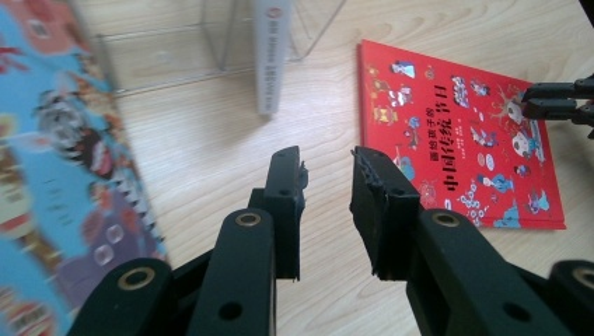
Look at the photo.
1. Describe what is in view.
A black gripper with two open jaws reaches over a light wood-grain surface. A red illustrated book with Chinese writing lies on the right, and a large blue item covered in colourful drawings is on the left. At the top, a pale, thin book stands by a clear plastic holder, and part of another black gripper shows at the right edge.
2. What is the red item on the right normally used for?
Reading.
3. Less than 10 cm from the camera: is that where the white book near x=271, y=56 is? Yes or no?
No
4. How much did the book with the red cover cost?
Can't tell from the photo.
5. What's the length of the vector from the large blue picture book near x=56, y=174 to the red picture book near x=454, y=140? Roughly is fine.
Approximately 31 cm
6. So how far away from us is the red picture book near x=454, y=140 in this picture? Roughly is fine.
Approximately 30 cm
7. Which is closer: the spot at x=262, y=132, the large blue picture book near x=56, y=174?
The large blue picture book near x=56, y=174
